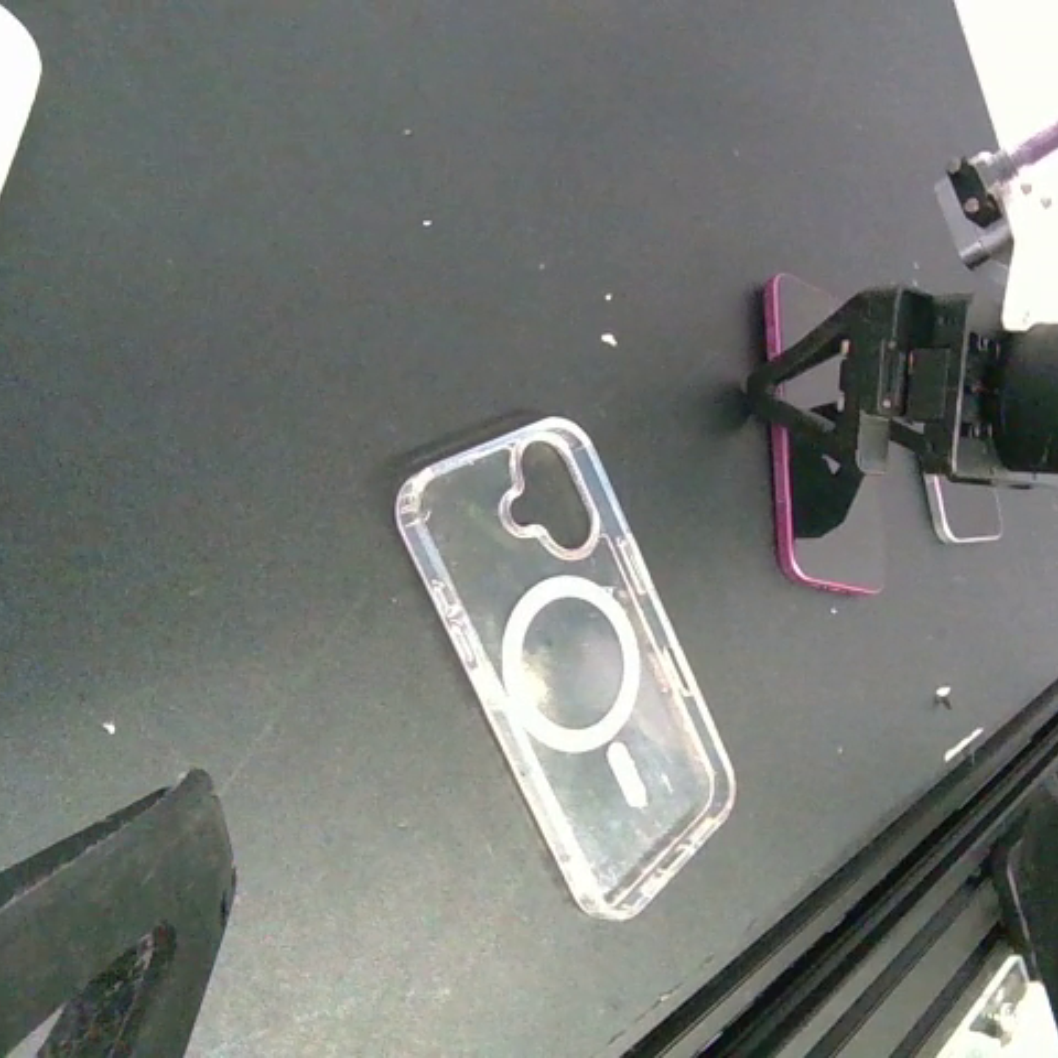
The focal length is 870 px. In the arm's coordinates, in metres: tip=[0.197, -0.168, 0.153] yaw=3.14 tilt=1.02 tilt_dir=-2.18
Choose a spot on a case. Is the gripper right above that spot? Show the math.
Case: pixel (521, 545)
Where the gripper would land: (197, 828)
Gap right in the image ~ 0.085 m
Gap up in the image ~ 0.087 m
Image right, in the arm's axes = (cos(yaw), sin(yaw)) = (cos(3.14), sin(3.14)) = (-1.000, 0.002)
Image up, in the arm's axes = (-sin(yaw), cos(yaw)) = (-0.002, -1.000)
Move = gap right * image right + gap up * image up = 0.085 * (-1.000, 0.002) + 0.087 * (-0.002, -1.000) = (-0.085, -0.087) m
Goal = tip + move = (0.197, -0.168) + (-0.085, -0.087) = (0.112, -0.255) m
Length of the move = sqrt((-0.085)**2 + (-0.087)**2) = 0.122 m
Lined up (within 0.02 m)? 0.122 >= 0.02, so no
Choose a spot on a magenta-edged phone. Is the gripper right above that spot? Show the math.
Magenta-edged phone: pixel (829, 534)
Where the gripper would land: (197, 828)
Gap right in the image ~ 0.252 m
Gap up in the image ~ 0.129 m
Image right, in the arm's axes = (cos(yaw), sin(yaw)) = (cos(3.14), sin(3.14)) = (-1.000, 0.002)
Image up, in the arm's axes = (-sin(yaw), cos(yaw)) = (-0.002, -1.000)
Move = gap right * image right + gap up * image up = 0.252 * (-1.000, 0.002) + 0.129 * (-0.002, -1.000) = (-0.252, -0.128) m
Goal = tip + move = (0.197, -0.168) + (-0.252, -0.128) = (-0.055, -0.296) m
Length of the move = sqrt((-0.252)**2 + (-0.128)**2) = 0.283 m
Lined up (within 0.02 m)? 0.283 >= 0.02, so no
